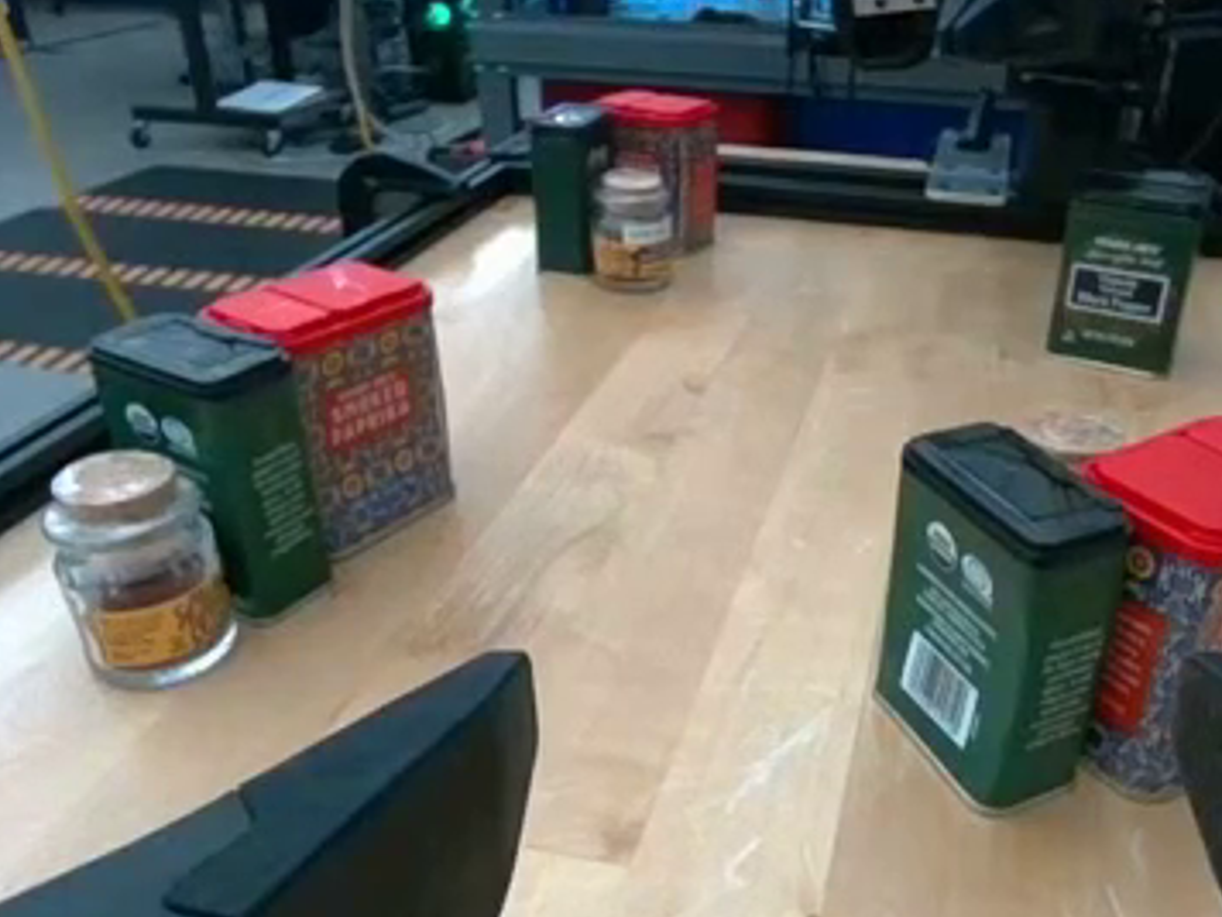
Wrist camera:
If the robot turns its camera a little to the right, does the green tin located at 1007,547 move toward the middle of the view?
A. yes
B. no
A. yes
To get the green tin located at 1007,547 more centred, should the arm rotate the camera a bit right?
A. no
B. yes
B. yes
